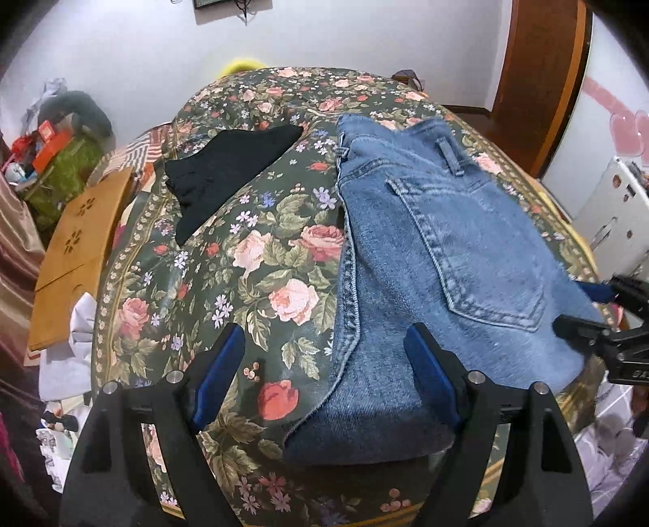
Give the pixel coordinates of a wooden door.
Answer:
[540,81]

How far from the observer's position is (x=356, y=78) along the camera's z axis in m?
0.557

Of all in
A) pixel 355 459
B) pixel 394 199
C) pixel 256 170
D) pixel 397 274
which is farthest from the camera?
pixel 256 170

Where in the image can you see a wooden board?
[77, 251]

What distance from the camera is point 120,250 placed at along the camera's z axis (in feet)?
0.939

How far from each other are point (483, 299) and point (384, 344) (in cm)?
6.4

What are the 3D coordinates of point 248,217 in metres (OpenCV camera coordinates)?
(-0.079, -0.046, 0.245)

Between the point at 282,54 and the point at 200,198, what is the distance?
50.49 inches

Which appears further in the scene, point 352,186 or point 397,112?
point 397,112

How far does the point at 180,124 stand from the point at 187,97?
2.862 feet

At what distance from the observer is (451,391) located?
65mm

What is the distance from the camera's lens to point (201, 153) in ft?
1.465

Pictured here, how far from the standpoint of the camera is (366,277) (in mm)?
147

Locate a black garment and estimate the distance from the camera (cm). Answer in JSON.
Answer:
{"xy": [231, 170], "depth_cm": 38.4}

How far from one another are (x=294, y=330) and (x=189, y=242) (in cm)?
21.6

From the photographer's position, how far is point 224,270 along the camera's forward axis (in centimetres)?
20.7

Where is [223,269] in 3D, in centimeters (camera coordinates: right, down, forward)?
(-9.1, 0.7, 20.8)

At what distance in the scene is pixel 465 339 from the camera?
11.5cm

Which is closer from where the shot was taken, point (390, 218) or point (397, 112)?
point (390, 218)

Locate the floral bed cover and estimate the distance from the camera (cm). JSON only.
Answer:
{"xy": [264, 264], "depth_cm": 20.0}

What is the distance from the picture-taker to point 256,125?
1.630 ft
